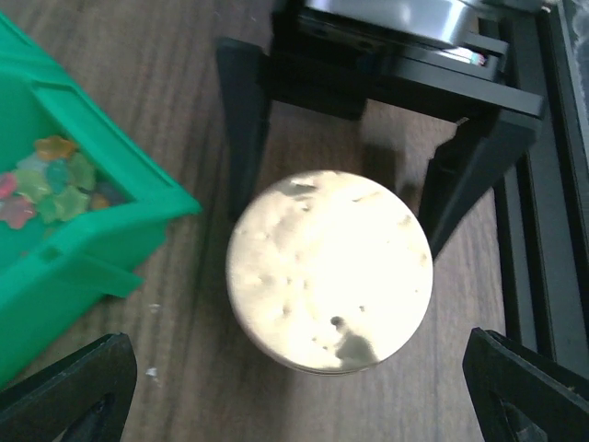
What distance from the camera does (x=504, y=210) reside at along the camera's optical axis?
22.9 cm

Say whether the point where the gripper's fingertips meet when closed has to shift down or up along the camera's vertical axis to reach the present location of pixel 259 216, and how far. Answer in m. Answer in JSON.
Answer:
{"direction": "up", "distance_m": 0.038}

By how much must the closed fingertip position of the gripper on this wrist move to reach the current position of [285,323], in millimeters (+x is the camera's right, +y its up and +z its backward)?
(-5, -3, -41)

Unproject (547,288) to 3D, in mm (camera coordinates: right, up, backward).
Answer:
(148, -38, -213)

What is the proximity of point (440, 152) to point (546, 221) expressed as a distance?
9.4 cm

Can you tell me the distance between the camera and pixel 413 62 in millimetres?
144

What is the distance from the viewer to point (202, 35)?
26.1cm

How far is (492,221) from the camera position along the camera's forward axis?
0.741ft

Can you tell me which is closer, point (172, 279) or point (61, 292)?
point (61, 292)

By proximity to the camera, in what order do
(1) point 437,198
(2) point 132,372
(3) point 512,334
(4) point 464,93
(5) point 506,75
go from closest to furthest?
1. (2) point 132,372
2. (4) point 464,93
3. (1) point 437,198
4. (3) point 512,334
5. (5) point 506,75

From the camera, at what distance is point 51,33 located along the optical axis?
256mm

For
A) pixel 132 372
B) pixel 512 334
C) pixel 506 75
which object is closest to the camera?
pixel 132 372

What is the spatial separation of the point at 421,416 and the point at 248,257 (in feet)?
0.433

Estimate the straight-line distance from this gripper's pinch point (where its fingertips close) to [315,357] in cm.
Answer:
4.0

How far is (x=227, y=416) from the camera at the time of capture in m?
0.187

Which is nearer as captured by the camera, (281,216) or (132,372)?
(132,372)

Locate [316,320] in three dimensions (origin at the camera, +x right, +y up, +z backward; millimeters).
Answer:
(7, -37, -137)

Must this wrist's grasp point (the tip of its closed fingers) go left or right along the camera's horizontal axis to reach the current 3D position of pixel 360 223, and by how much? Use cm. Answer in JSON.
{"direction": "right", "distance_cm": 2.5}

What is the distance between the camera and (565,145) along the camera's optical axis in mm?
243

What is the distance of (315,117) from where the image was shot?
0.798 feet

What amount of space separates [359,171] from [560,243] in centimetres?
13.2

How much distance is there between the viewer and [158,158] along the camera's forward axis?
0.755ft

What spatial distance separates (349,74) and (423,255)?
0.308 feet

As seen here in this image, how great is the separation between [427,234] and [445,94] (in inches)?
2.47

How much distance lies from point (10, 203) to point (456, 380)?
0.900 feet

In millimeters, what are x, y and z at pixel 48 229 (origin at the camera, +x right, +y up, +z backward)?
(-146, -3, -208)

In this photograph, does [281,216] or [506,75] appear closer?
[281,216]
